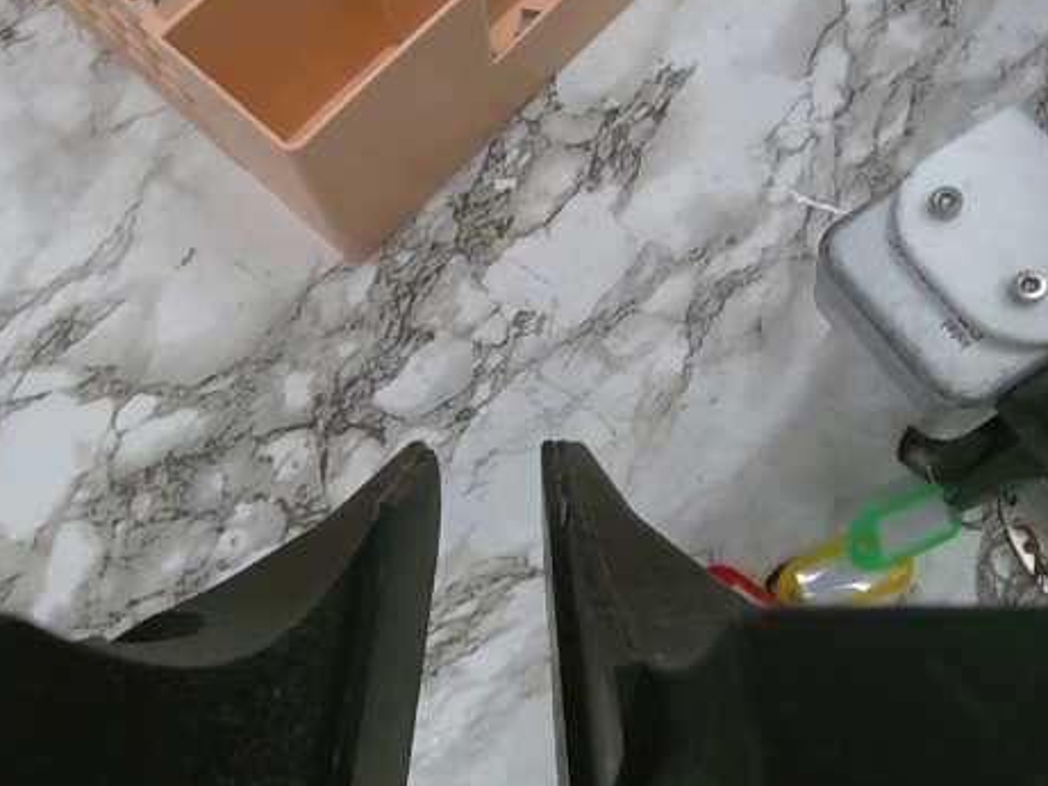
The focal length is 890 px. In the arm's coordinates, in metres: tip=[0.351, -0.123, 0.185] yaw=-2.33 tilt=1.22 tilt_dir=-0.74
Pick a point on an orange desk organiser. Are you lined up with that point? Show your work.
Orange desk organiser: at (351, 14)
Spot straight below the gripper: (538, 569)
Error right in the picture ≈ -0.065 m
Error up in the picture ≈ 0.199 m
Picture right, in the arm's axes = (cos(yaw), sin(yaw)) = (cos(-2.33), sin(-2.33)) = (-0.688, -0.725)
Picture up, in the arm's axes = (-sin(yaw), cos(yaw)) = (0.725, -0.688)
Move = error right · picture right + error up · picture up = -0.065 · (-0.688, -0.725) + 0.199 · (0.725, -0.688) = (0.189, -0.090) m
Goal = tip + move = (0.351, -0.123) + (0.189, -0.090) = (0.540, -0.213) m
Distance to move = √(0.189² + (-0.090)²) = 0.209 m
Lined up (within 0.02 m)? 0.209 ≥ 0.02, so no
